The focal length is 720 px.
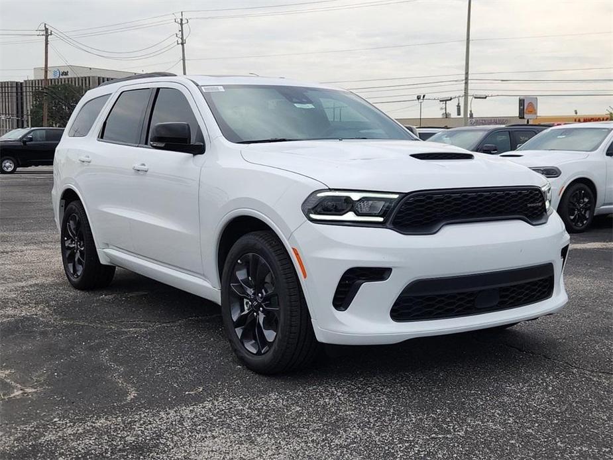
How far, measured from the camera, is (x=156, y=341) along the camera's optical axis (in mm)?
4734

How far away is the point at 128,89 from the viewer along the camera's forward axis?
5.92 m

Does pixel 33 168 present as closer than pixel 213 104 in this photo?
No

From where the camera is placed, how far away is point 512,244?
3.78 m

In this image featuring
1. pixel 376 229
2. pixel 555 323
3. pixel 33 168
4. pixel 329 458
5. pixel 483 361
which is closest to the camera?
pixel 329 458

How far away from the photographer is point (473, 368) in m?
4.11

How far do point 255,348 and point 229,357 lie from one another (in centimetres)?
37

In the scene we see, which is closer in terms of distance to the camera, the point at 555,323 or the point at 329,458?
the point at 329,458

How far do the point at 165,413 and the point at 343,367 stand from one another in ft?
3.62

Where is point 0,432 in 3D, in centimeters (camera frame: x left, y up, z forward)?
(140, -93, 331)

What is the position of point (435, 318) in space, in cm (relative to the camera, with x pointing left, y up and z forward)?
(-66, -45, 367)

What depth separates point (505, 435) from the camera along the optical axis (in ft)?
10.6

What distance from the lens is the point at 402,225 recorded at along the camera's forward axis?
11.8 feet

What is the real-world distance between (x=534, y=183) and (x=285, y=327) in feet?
5.34

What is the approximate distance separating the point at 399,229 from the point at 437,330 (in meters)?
0.54

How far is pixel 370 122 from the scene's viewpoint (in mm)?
5348

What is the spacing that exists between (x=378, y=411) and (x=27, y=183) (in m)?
20.3

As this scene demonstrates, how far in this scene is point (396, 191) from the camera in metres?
3.59

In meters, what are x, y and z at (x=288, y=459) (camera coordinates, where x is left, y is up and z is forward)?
(0.07, -0.95, 3.00)

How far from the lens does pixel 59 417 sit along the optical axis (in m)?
3.46

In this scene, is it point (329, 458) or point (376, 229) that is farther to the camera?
point (376, 229)

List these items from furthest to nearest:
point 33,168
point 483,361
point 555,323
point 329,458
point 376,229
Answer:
1. point 33,168
2. point 555,323
3. point 483,361
4. point 376,229
5. point 329,458

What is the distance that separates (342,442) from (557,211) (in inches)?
298
